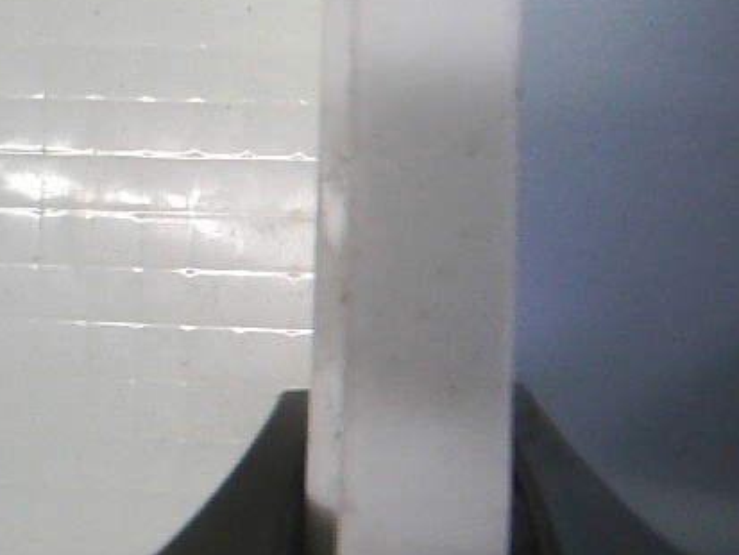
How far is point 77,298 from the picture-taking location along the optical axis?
472mm

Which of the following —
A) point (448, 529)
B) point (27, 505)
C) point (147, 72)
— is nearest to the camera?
point (448, 529)

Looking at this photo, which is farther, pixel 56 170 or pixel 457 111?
pixel 56 170

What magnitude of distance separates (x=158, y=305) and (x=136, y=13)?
171 millimetres

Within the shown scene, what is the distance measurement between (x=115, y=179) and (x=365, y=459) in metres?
0.379

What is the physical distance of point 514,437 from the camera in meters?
0.098

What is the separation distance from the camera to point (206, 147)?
42.9cm

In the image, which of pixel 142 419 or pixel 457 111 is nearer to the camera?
pixel 457 111

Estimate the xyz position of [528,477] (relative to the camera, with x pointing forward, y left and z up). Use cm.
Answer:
(9.4, -1.7, -2.1)

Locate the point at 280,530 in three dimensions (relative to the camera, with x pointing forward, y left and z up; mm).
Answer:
(84, 8, -23)

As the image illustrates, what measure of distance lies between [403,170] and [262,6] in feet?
1.572

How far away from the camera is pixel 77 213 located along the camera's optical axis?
1.522ft

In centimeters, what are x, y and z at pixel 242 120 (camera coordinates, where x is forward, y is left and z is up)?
(46.7, 6.6, 8.2)

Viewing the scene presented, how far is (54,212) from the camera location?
47.3cm

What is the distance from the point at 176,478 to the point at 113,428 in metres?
0.050

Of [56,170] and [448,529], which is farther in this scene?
[56,170]

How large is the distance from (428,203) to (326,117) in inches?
0.52

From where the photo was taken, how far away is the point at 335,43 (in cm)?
8.5

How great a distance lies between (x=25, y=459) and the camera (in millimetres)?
524

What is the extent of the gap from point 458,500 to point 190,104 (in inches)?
14.22

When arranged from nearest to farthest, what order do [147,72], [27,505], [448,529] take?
[448,529] → [147,72] → [27,505]

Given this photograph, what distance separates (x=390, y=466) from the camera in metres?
0.080

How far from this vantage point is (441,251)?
0.277 ft
